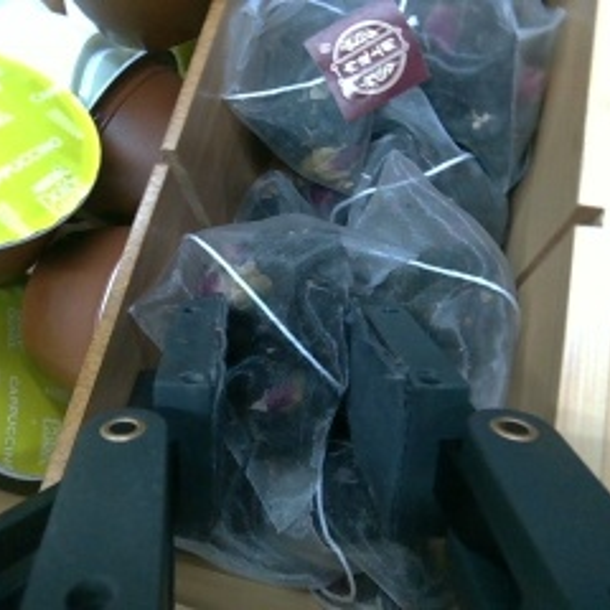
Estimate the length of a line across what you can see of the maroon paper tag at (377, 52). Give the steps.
Actual span ≈ 2.0 cm
Opposite edges: (326, 82), (410, 34)
Span in the image = sqrt((410 - 326)^2 + (82 - 34)^2) = 97 px
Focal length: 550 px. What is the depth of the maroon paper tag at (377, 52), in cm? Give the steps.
Depth = focal length * actual span / span in the image = 550 * 2.0 / 97 = 11.3 cm
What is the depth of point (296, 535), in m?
0.086
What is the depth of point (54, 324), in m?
0.116
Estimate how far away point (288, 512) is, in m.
0.083
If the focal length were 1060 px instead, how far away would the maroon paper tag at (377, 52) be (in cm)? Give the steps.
Depth = focal length * actual span / span in the image = 1060 * 2.0 / 97 = 21.9 cm
